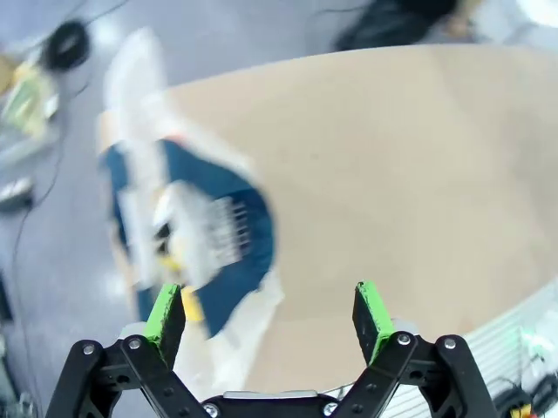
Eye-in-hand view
Query: What is the distance between the spot at x=80, y=333 and the spot at x=76, y=309, measured point to point (cm)? A rough figure will do.
Result: Roughly 13 centimetres
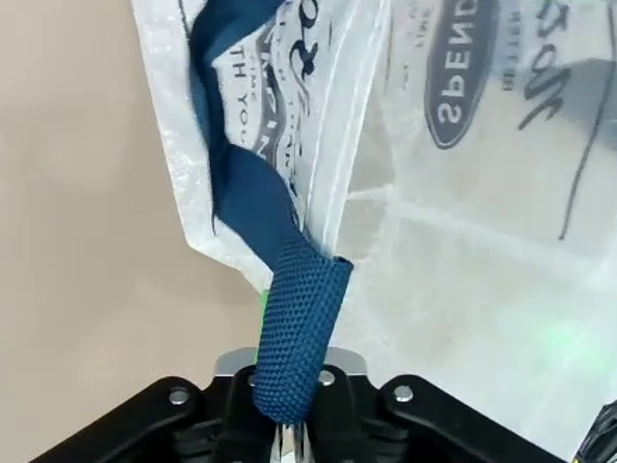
Query: What is the distance between the navy strap at pixel x=280, y=319 and the spot at x=308, y=196, measured point to point (cm)? A rough figure will do.
Result: Roughly 3 centimetres
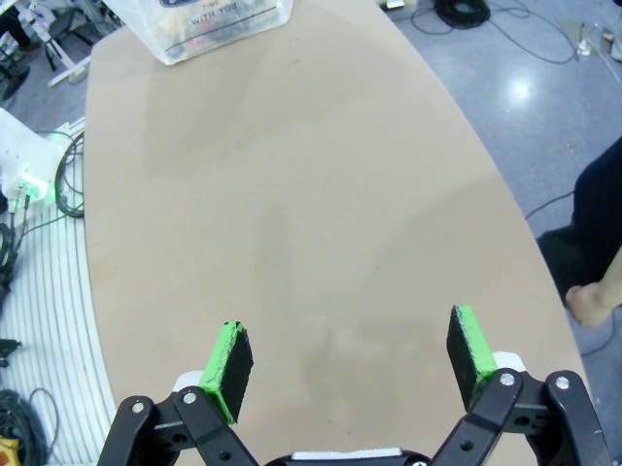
Query: What is the distance between the bag at pixel x=219, y=23 and the power strip at pixel x=29, y=185, measured point to point (cm)? A rough figure will do.
Result: Roughly 57 centimetres
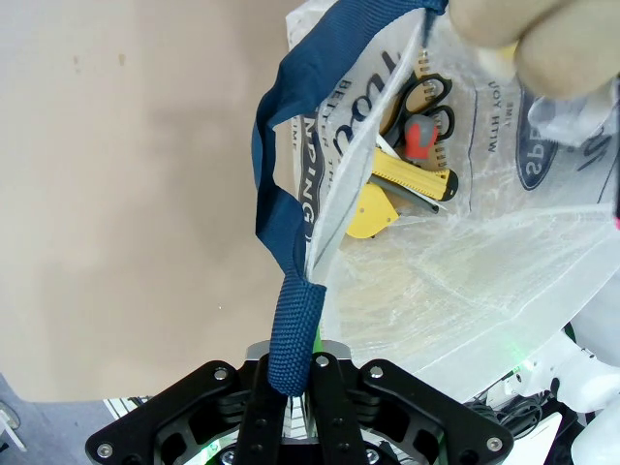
Query: What is the distance between the spot at x=134, y=132 and the yellow utility knife at pixel x=412, y=174, measured point to point (cm)? A rough figure will do.
Result: Roughly 29 centimetres
